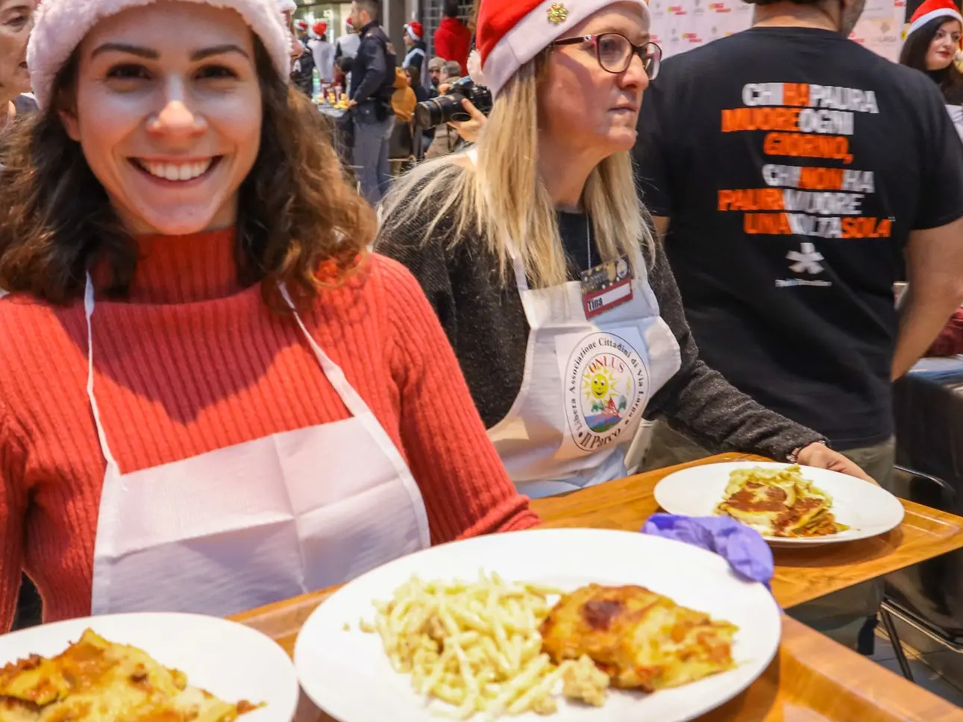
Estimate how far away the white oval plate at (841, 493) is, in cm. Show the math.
Edge pixels: (654, 486), (903, 519)
Physical size ≈ 36.6 cm
Size in pixels = √((903 - 654)² + (519 - 486)²) = 251 px
Focal length ≈ 1100 px
Distance = focal length · physical size / size in pixels = 1100 · 36.6 / 251 = 160.4 cm
